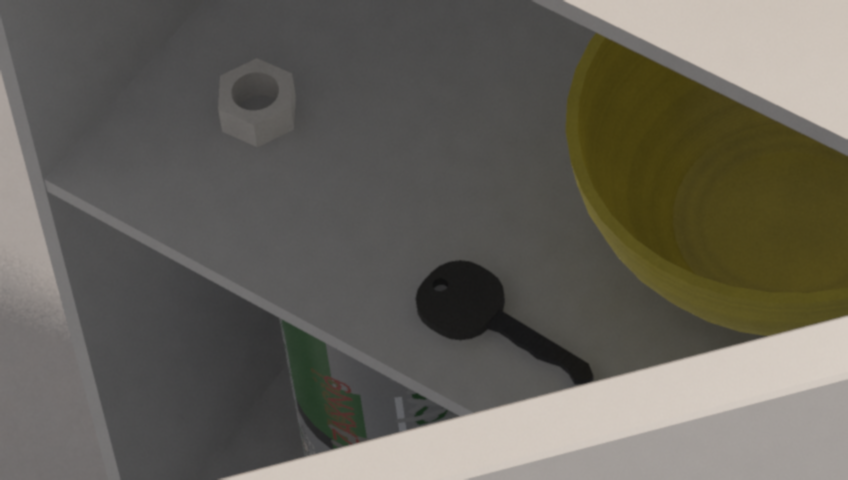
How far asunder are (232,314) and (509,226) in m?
0.178

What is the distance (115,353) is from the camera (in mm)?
1096

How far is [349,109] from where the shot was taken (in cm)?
102.1

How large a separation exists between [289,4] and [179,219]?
0.248ft

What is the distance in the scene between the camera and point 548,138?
3.315 feet

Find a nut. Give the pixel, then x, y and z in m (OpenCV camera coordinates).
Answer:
[250, 86], at (-0.046, -0.041, 1.022)

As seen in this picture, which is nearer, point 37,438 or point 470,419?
point 470,419

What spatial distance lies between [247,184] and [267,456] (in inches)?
7.57

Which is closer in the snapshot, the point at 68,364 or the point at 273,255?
the point at 273,255

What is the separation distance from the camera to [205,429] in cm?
117.2

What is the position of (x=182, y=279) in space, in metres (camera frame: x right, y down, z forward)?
(-0.070, 0.011, 1.112)

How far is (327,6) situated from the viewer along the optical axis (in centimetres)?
104.2

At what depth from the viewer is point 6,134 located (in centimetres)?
150.9

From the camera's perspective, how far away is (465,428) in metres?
0.736

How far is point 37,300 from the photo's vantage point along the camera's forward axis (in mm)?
1461

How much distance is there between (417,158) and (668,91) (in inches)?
2.73

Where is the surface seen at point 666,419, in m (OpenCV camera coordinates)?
(0.046, 0.034, 0.734)

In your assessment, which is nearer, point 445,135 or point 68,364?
point 445,135
